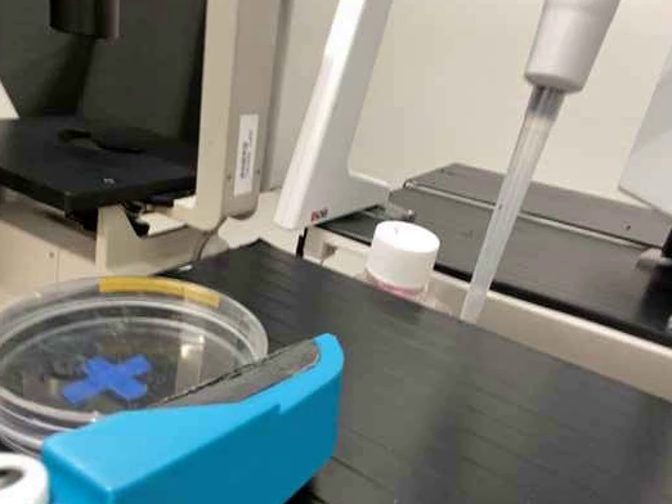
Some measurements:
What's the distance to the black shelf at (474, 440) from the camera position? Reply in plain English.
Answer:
About 21.6 cm from the camera.
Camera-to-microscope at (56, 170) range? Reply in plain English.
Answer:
Roughly 37.6 cm.
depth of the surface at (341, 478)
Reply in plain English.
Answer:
I'd say 18.2 cm.
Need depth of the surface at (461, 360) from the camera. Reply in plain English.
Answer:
Close to 27.3 cm.
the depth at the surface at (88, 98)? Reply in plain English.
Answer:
Looks like 110.4 cm.
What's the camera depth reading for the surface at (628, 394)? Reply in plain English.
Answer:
Close to 27.4 cm.
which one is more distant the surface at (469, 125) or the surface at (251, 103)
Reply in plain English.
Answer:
The surface at (469, 125) is the farther one.
